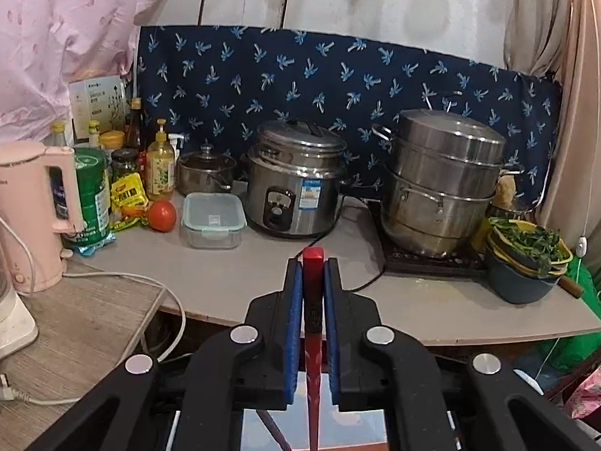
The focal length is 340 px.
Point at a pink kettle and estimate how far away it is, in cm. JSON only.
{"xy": [32, 207], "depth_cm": 42.5}
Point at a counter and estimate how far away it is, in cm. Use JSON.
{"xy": [222, 280], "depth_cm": 66.6}
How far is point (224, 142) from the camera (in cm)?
111.5
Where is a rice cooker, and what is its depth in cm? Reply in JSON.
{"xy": [295, 184], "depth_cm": 80.3}
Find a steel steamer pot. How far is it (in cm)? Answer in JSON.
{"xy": [440, 184], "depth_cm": 71.8}
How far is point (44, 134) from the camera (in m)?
0.652
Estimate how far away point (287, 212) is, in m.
0.817
